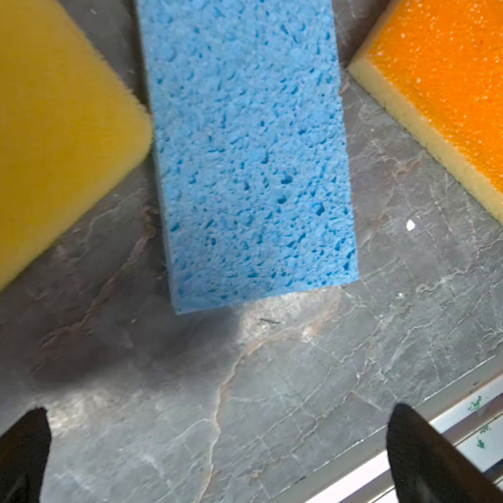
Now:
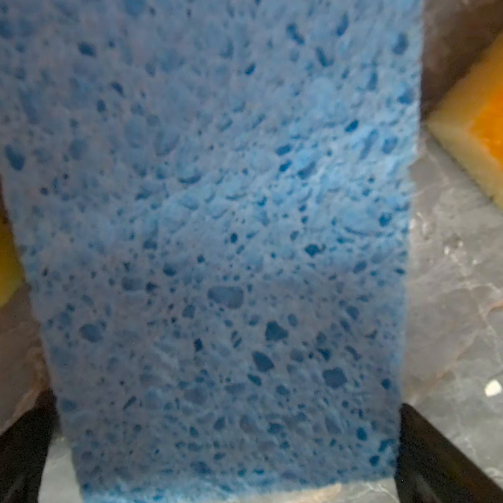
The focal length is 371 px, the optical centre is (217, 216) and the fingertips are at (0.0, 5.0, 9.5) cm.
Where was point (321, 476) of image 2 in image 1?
[318, 278]
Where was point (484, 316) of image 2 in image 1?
[395, 178]
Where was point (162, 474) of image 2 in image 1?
[227, 278]
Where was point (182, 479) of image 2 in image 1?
[239, 281]
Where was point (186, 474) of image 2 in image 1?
[242, 277]
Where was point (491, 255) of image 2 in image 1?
[391, 141]
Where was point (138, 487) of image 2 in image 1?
[213, 289]
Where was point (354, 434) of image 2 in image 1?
[333, 246]
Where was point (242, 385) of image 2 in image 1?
[271, 213]
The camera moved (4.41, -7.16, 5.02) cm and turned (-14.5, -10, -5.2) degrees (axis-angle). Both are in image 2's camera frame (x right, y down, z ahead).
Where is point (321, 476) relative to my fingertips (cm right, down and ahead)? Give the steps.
In image 1: (318, 278)
Lens distortion: small
Without the rotation = (318, 278) rotated by (14.5, 10, 5.2) degrees = (388, 197)
Shift in y = 197 - 476 = -279 px
Pixels from centre = 197 - 216 = -19 px
Depth = (focal length · move down - pixels from centre · move ahead) / shift = (371 · (-7.16) - (-19) · 5.02) / (-279) = (-2656.36 - (-95.38)) / (-279) = -2560.98 / (-279) = 9.2 cm
Right of the camera ≈ 2.6 cm
Down from the camera ≈ 6.1 cm
Offset = (right, down, depth) - fingertips = (2.6, 6.1, 9.2) - (0.0, 5.0, 9.5) = (2.6, 1.1, -0.3) cm
Between the fingers? maybe
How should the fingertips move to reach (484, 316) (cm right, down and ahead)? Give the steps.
In image 1: (395, 178)
Lens distortion: small
Without the rotation = (395, 178) rotated by (14.5, 10, 5.2) degrees = (505, 91)
Shift in y = 91 - 316 = -225 px
Pixels from centre = 91 - 216 = -125 px
Depth = (focal length · move down - pixels from centre · move ahead) / shift = (371 · (-7.16) - (-125) · 5.02) / (-225) = (-2656.36 - (-627.5)) / (-225) = -2028.86 / (-225) = 9.0 cm
Right of the camera = (x - centre x) · depth / focal length = (484 - 217) · 9.0 / 371 = 6.5 cm
Down from the camera = (y - centre y) · depth / focal length = (316 - 216) · 9.0 / 371 = 2.4 cm
Offset = (right, down, depth) - fingertips = (6.5, 2.4, 9.0) - (0.0, 5.0, 9.5) = (6.5, -2.6, -0.5) cm
Between the fingers? no
